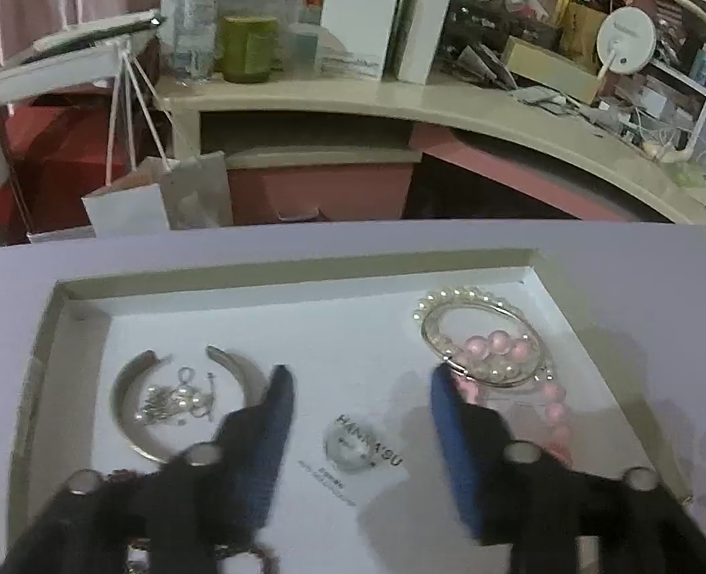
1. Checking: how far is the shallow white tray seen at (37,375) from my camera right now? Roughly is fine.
15 cm
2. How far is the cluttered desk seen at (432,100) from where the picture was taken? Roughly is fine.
58 cm
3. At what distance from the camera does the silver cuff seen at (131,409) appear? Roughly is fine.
17 cm
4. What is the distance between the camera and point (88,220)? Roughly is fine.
49 cm
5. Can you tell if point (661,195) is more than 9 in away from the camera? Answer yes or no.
yes
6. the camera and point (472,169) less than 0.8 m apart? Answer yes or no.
yes
